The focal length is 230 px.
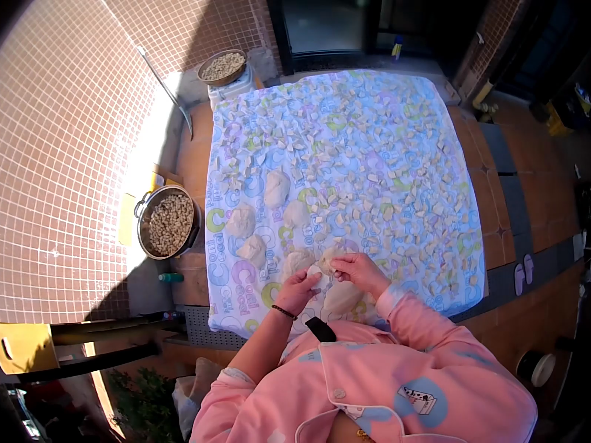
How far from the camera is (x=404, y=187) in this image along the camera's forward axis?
0.628 m

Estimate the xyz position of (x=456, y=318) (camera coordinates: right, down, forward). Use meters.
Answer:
(0.991, 0.599, 1.053)

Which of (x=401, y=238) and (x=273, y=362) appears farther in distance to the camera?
(x=401, y=238)

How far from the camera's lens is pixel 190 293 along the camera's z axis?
1400 mm

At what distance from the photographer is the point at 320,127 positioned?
70.3 centimetres

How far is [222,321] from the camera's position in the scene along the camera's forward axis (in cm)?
61.4

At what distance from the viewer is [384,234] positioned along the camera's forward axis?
1.972 feet

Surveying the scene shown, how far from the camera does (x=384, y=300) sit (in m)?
0.408

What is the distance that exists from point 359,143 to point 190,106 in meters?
1.769

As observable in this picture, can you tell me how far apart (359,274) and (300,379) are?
258 millimetres

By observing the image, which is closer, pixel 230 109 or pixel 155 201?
pixel 230 109

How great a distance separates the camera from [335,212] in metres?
0.631

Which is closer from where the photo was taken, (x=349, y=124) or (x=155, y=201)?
(x=349, y=124)

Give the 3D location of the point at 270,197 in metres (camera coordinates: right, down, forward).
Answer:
(-0.072, -0.070, 0.666)

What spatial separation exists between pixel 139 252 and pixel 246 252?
883 millimetres

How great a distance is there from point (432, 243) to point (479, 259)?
0.194 m

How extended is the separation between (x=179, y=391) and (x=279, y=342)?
2.704 feet

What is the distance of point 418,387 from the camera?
0.182 metres

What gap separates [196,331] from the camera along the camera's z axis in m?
1.313

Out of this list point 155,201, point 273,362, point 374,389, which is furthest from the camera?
point 155,201

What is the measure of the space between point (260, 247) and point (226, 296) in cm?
18.1

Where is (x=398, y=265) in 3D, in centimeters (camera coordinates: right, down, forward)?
(28.3, 12.2, 57.9)

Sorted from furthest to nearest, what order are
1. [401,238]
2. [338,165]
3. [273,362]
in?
[338,165], [401,238], [273,362]
